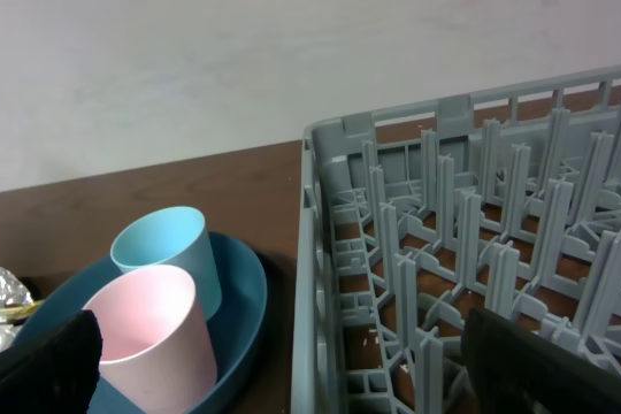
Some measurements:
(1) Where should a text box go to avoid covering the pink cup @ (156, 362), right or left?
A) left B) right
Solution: B) right
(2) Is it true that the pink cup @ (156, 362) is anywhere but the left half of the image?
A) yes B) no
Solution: B) no
